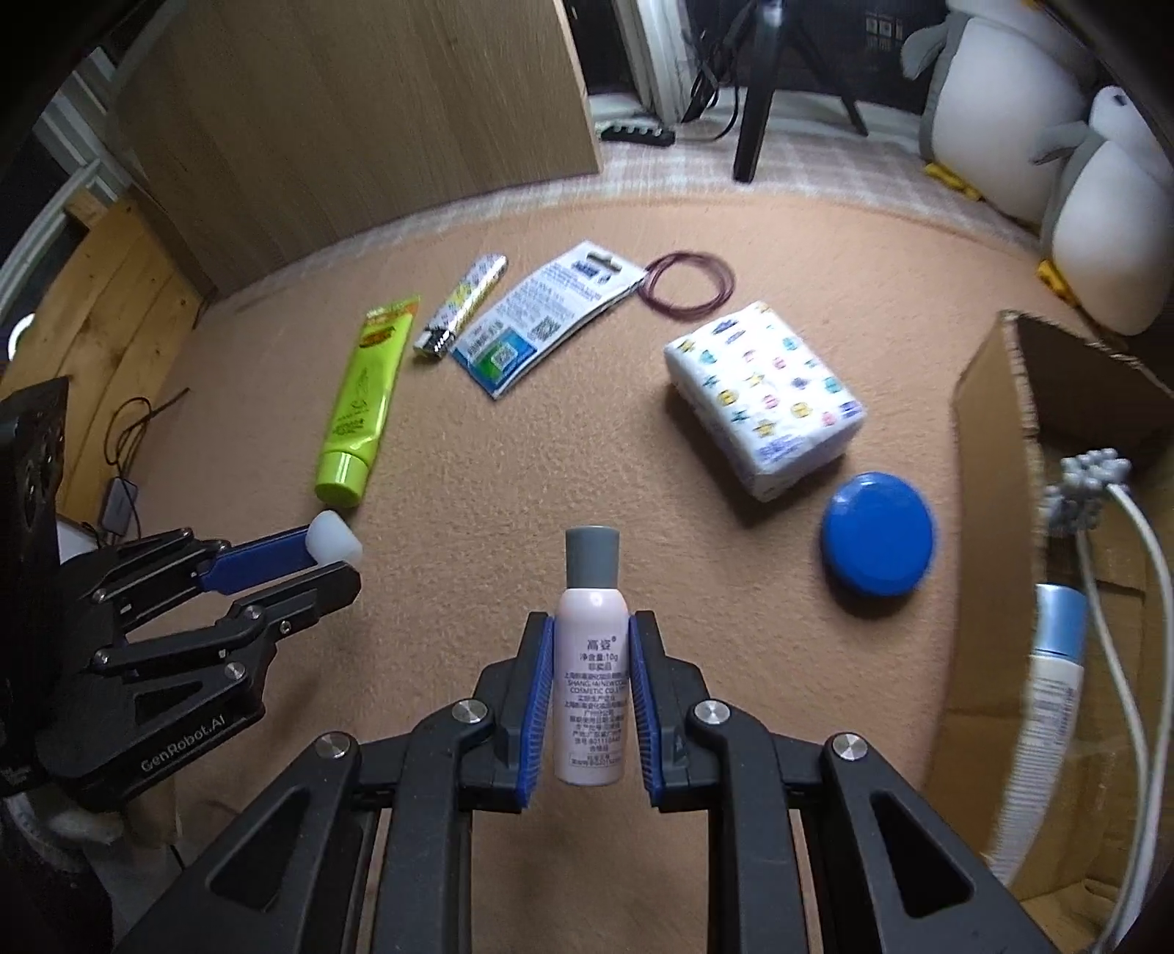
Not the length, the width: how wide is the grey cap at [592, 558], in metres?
0.014 metres.
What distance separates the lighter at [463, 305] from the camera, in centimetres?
24.9 centimetres.
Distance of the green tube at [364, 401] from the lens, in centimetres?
23.8 centimetres.
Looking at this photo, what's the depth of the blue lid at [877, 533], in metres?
0.147 metres.
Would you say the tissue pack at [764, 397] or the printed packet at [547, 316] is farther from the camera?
The printed packet.
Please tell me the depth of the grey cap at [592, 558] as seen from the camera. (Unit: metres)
0.120 metres.
